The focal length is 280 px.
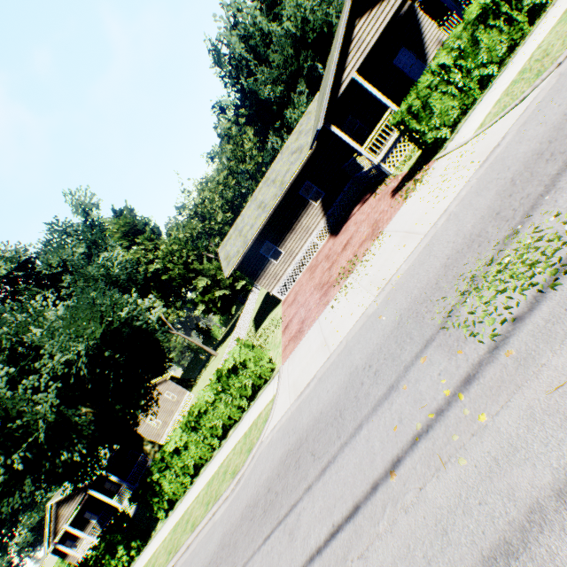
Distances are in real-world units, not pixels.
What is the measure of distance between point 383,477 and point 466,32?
44.5ft

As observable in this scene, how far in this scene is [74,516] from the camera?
32625 mm

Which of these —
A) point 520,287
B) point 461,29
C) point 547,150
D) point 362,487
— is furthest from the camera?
point 461,29

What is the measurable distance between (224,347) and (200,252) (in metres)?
15.5

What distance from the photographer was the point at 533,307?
377 cm

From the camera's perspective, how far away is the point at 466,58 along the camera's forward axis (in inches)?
384

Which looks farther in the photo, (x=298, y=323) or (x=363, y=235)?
(x=298, y=323)

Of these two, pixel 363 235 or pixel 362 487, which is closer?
pixel 362 487

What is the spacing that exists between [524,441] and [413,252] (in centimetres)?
533

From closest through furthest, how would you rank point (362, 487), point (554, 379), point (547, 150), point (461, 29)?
1. point (554, 379)
2. point (362, 487)
3. point (547, 150)
4. point (461, 29)

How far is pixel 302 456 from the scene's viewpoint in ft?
21.4

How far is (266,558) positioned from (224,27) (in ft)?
266

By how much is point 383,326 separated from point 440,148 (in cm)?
794

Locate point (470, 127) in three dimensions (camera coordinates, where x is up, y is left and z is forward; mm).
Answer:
(4990, -5979, 9047)

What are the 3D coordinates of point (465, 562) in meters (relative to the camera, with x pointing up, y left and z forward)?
(-2.79, -1.82, 2.84)

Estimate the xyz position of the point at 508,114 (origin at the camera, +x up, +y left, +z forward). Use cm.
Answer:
(446, -593, 749)

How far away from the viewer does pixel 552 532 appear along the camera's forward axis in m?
2.44

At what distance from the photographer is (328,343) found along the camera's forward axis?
9023mm

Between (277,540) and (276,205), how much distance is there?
1794 cm

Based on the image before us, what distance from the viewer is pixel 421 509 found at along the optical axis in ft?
11.5

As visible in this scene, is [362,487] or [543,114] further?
[543,114]

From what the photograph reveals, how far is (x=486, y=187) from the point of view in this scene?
637 cm

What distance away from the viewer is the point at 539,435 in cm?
291
